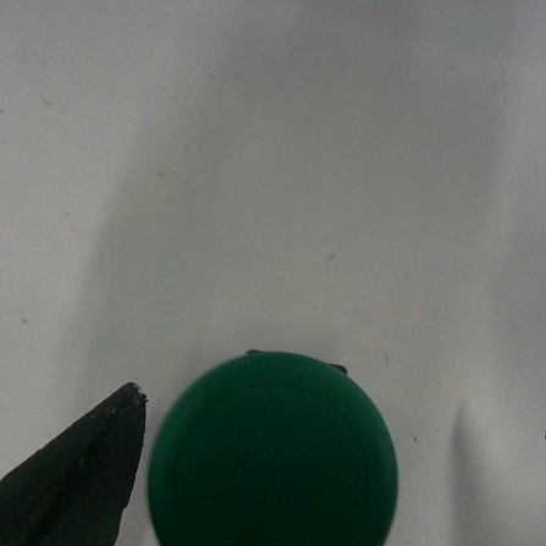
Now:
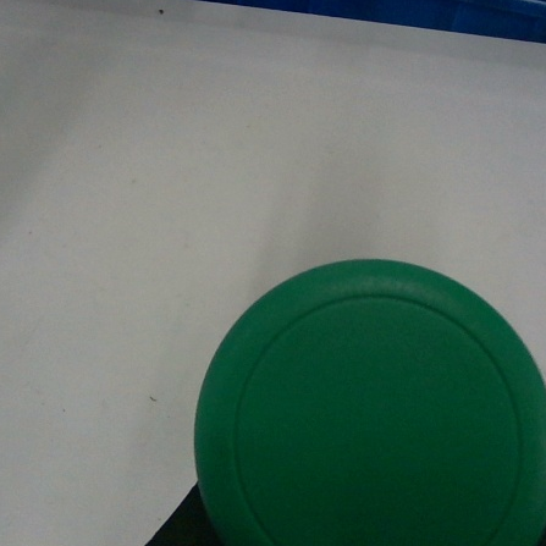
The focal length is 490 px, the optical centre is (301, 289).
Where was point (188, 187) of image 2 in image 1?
[23, 323]
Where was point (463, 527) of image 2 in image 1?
on the gripper
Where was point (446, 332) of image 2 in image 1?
moved
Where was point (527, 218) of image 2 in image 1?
out of view
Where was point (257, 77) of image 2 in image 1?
[182, 14]
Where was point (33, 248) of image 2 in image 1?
out of view
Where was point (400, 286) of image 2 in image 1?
moved
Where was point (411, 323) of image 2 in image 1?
moved
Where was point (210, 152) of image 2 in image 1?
[73, 226]
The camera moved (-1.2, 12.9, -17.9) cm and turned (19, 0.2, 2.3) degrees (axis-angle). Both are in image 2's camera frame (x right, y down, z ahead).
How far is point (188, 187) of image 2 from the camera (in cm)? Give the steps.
Same point in image 1: (23, 323)
Lens distortion: small
Corrected for the turn = (23, 323) rotated by (-19, -0.2, -2.3) degrees = (1, 510)
Shift in y = 510 - 187 = 323 px
Pixels from centre = 510 - 289 = 221 px
Depth = (focal length · move down - pixels from centre · move ahead) / shift = (490 · 12.9 - 221 · (-17.9)) / 323 = (6321 - (-3955.9)) / 323 = 10276.9 / 323 = 31.8 cm
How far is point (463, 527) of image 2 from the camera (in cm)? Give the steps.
Same point in image 1: it moves with the camera, so can't triangulate
Depth by eye ≈ 6.2 cm
